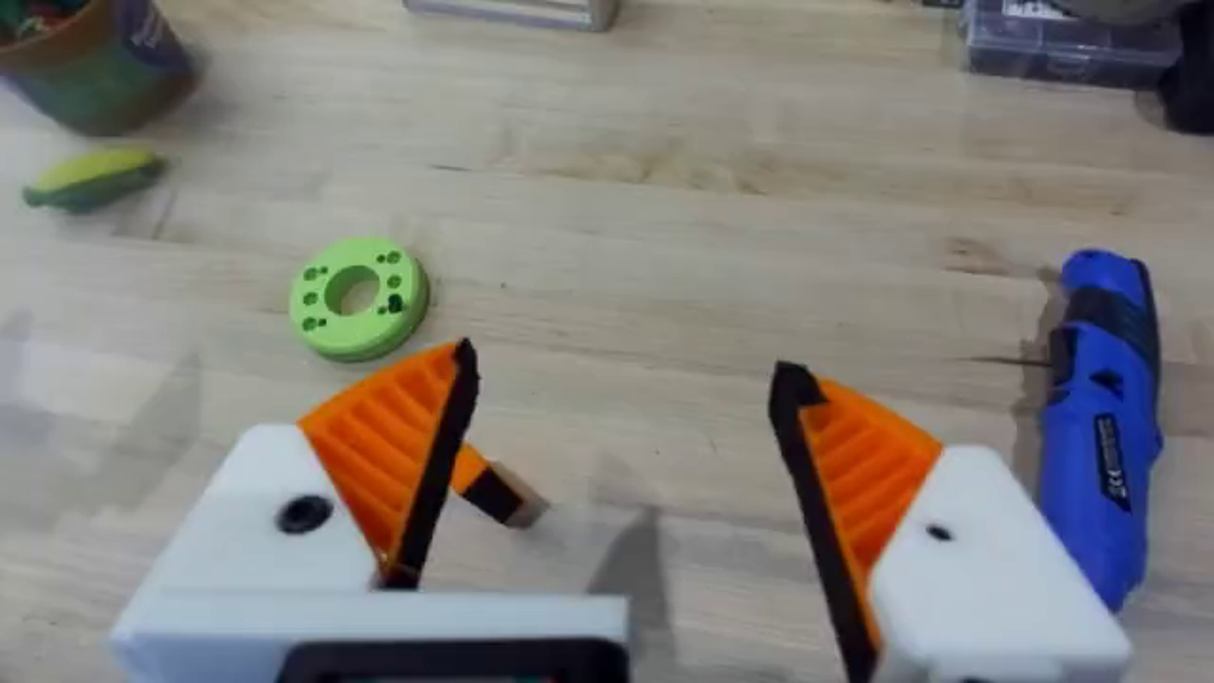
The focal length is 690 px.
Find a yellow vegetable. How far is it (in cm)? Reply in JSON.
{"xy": [90, 179], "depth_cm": 51.6}
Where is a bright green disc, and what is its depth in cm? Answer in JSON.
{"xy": [357, 300], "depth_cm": 47.7}
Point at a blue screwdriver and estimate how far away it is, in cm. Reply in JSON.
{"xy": [1106, 418], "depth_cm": 35.2}
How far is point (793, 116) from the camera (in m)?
0.506
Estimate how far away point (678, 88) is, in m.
0.529
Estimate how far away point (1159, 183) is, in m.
0.451
